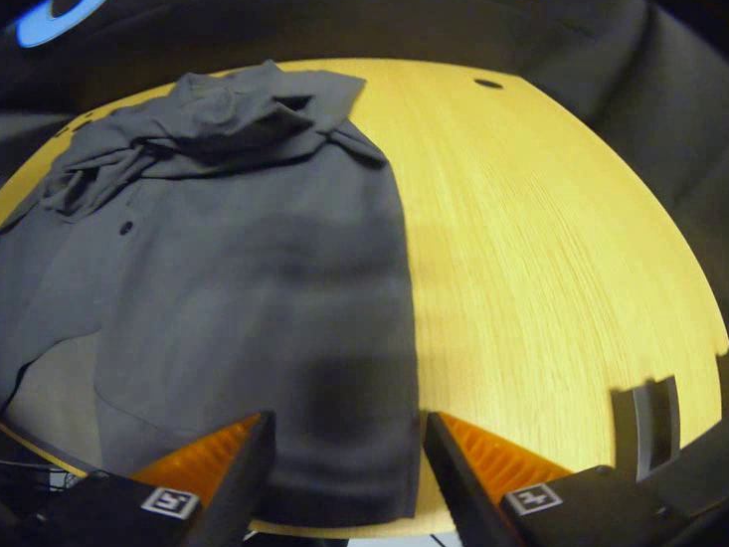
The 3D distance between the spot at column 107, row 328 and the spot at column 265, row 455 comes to 13.8 cm.
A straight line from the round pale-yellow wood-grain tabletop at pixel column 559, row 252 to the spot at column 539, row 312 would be 6.6 cm long.
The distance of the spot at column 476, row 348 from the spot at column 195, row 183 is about 25.3 cm.
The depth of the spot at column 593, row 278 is 19.3 cm.
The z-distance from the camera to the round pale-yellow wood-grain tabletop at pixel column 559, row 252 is 20.7 cm.
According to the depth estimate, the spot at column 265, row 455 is 10.5 cm from the camera.
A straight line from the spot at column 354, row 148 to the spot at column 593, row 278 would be 22.0 cm long.
